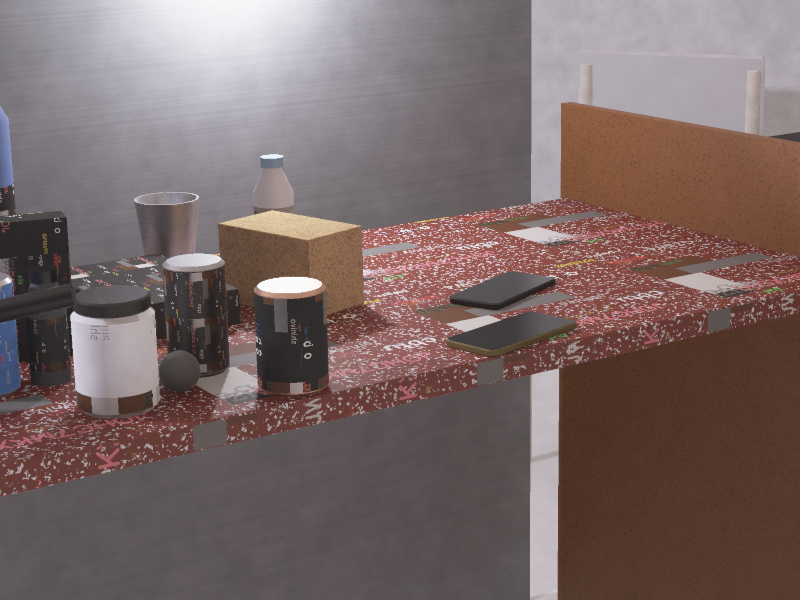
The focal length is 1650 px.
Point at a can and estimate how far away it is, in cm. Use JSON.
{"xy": [291, 336], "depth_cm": 166.1}
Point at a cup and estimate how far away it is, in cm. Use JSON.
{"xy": [167, 222], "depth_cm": 213.1}
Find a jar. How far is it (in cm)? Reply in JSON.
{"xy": [115, 351], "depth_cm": 160.4}
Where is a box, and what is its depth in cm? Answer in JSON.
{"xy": [294, 255], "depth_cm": 195.1}
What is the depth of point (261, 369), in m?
1.69
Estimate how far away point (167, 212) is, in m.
2.13
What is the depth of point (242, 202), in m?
2.43
